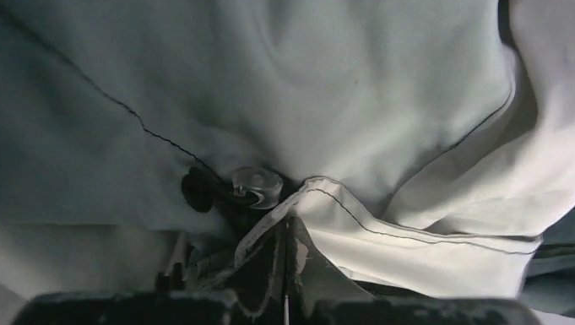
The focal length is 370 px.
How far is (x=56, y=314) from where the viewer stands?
0.032 meters

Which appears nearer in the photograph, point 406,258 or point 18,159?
point 18,159

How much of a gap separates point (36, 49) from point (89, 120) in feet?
0.061

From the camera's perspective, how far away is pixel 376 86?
106 mm

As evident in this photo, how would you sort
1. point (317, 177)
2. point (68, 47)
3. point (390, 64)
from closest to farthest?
1. point (68, 47)
2. point (390, 64)
3. point (317, 177)

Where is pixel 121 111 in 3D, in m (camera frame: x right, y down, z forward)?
(-0.043, -0.013, 0.095)

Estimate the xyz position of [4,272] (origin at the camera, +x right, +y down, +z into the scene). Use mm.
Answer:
(-72, 28, 91)

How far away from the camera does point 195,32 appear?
0.088 metres

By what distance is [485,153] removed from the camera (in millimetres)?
117

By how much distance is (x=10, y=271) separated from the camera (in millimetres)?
92

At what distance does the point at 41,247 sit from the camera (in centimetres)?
9.5

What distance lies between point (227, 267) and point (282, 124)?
0.193ft

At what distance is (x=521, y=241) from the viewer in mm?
153

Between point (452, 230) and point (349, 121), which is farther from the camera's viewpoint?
point (452, 230)

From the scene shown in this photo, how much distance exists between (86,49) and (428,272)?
15.0 centimetres

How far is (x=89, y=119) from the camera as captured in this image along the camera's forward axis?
0.090 metres

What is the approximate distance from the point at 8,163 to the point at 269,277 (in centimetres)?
6.4
